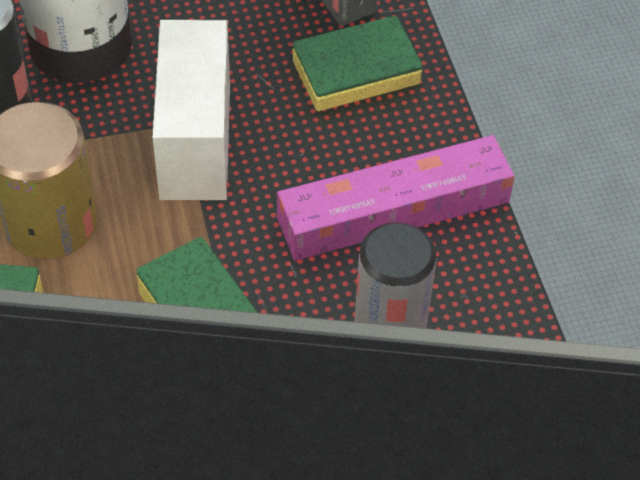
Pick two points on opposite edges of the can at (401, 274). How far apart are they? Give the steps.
Actual size ≈ 5.1 cm
Endpoints: (358, 270), (433, 277)
Apparent size = sqrt((433 - 358)^2 + (277 - 270)^2) = 75 px
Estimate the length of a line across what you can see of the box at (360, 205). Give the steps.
Actual size ≈ 18.6 cm
Endpoints: (281, 227), (508, 166)
Apparent size = sqrt((508 - 281)^2 + (227 - 166)^2) = 235 px
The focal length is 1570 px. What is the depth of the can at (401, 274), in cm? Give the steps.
Depth = focal length * actual size / apparent size = 1570 * 5.1 / 75 = 106.8 cm
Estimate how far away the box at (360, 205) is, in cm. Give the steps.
Depth = focal length * actual size / apparent size = 1570 * 18.6 / 235 = 124.3 cm
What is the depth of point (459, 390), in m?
0.689
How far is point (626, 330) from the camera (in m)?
1.926
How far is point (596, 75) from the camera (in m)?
2.161
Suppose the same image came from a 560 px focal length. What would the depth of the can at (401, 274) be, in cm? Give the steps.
Depth = focal length * actual size / apparent size = 560 * 5.1 / 75 = 38.1 cm
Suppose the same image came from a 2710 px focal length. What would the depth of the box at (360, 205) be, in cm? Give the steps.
Depth = focal length * actual size / apparent size = 2710 * 18.6 / 235 = 214.5 cm
